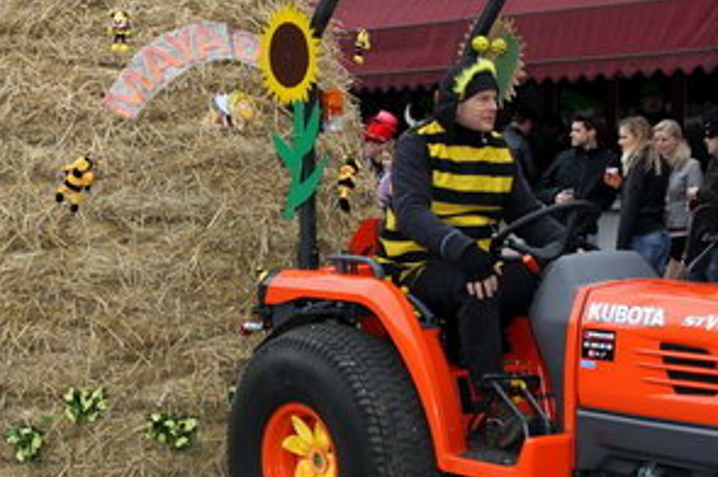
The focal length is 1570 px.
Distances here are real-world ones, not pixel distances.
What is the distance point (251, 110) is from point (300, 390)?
1.75m

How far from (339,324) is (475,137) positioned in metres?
0.88

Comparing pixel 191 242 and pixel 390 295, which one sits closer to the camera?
pixel 390 295

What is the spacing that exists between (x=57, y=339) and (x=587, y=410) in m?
2.64

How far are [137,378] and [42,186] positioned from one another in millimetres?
968

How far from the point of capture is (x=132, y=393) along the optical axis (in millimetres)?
6737

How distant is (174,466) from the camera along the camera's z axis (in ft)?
22.1

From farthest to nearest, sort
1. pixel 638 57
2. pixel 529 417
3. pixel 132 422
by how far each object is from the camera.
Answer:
pixel 638 57 > pixel 132 422 > pixel 529 417

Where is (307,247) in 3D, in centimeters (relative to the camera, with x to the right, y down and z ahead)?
(-21, 3, 636)

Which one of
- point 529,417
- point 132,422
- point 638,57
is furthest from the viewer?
point 638,57

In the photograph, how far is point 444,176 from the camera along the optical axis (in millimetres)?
5797

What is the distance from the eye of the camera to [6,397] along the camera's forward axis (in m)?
6.78

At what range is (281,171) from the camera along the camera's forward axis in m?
7.19

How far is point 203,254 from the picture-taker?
688 centimetres

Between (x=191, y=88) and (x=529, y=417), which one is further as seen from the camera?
(x=191, y=88)

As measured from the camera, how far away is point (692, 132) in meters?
13.6

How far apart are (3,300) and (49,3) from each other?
1.45 m

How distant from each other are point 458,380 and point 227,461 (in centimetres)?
122

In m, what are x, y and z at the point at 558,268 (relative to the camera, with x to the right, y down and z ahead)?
(0.67, 0.10, 5.35)

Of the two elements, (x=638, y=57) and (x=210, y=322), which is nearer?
(x=210, y=322)

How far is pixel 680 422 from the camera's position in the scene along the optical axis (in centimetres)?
487

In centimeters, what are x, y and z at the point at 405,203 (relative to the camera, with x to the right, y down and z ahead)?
(17, -13, 569)

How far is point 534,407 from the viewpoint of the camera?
5457mm
